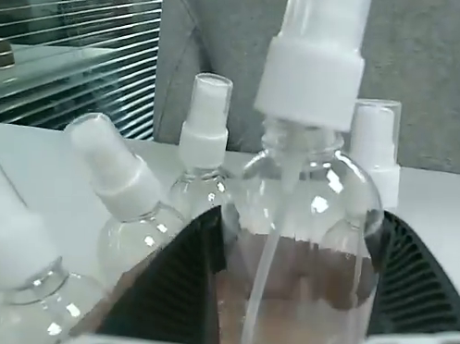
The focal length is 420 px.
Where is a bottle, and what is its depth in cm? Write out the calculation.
Location: (199, 190)
Opposite edges: (178, 145), (225, 147)
Size in pixels = √((225 - 178)² + (147 - 145)²) = 47 px
Physical size ≈ 2.3 cm
Distance = focal length · physical size / size in pixels = 420 · 2.3 / 47 = 20.6 cm
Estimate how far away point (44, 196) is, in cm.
44.0
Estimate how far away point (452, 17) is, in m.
0.34
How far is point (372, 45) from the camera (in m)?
0.37
